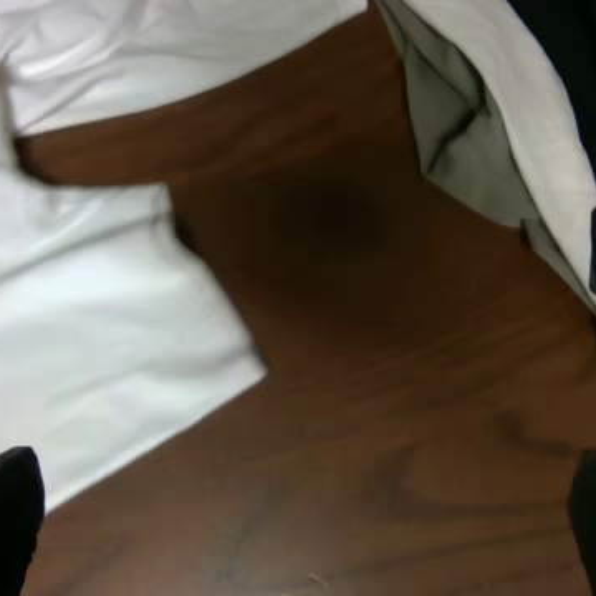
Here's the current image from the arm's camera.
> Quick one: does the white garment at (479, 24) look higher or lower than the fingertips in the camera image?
higher
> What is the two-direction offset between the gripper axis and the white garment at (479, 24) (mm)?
97mm right, 86mm up
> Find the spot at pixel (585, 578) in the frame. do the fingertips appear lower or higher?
higher
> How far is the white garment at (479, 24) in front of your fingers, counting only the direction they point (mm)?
266mm
